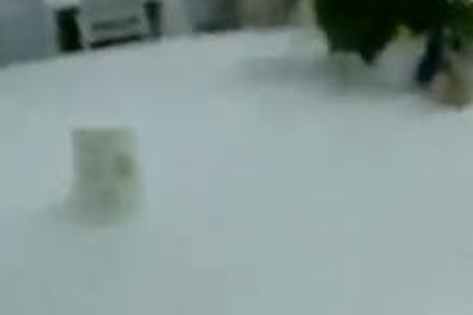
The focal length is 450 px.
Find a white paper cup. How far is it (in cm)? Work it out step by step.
Position in the image: (104, 187)
Edges: (74, 174), (138, 174)
Apparent size = 138 - 74 = 64 px
Physical size ≈ 5.4 cm
Depth = focal length * physical size / apparent size = 450 * 5.4 / 64 = 38.0 cm
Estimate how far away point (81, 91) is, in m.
0.727
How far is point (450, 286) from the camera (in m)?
0.309
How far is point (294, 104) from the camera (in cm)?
69.7
